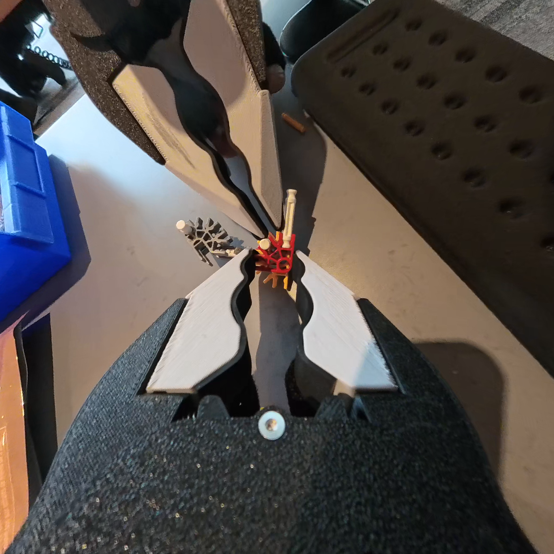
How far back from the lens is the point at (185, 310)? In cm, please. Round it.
9 cm from the camera.
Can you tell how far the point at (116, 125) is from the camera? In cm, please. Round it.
I'd say 12 cm.
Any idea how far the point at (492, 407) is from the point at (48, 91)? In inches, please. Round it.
Roughly 131 in.
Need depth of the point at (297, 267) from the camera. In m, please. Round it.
0.13 m.
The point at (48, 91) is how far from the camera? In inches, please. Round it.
Somewhere near 81 in.
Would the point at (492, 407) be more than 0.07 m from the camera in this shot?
yes
